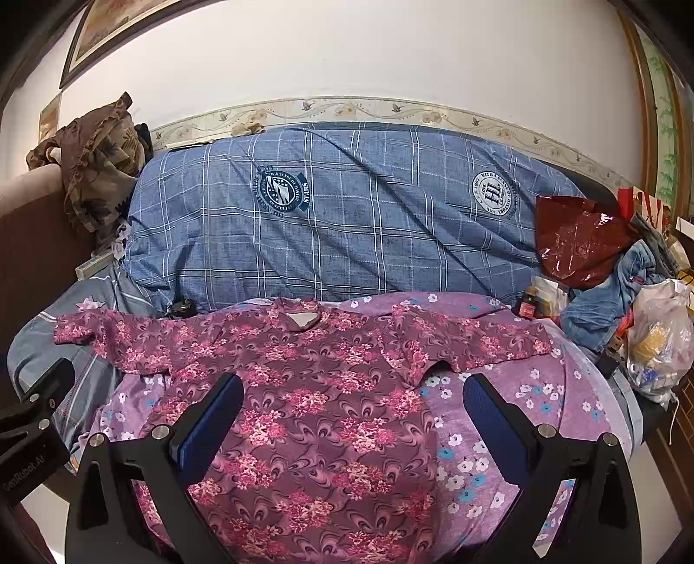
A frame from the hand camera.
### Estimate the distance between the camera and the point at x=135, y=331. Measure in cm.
Looks like 45.4cm.

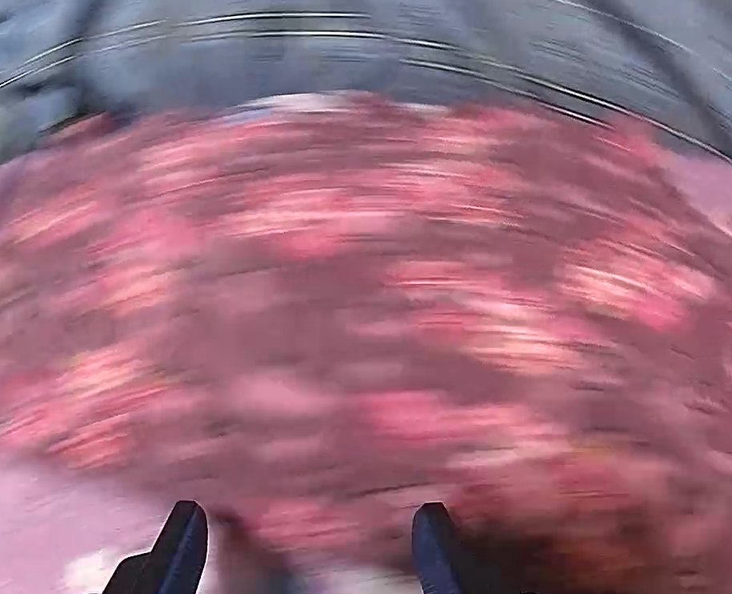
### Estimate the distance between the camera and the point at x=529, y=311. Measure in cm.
Looks like 17.7cm.

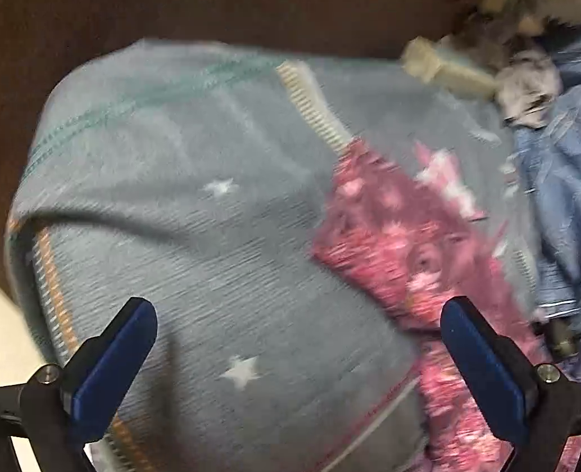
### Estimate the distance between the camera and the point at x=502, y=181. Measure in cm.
Looks like 29.7cm.

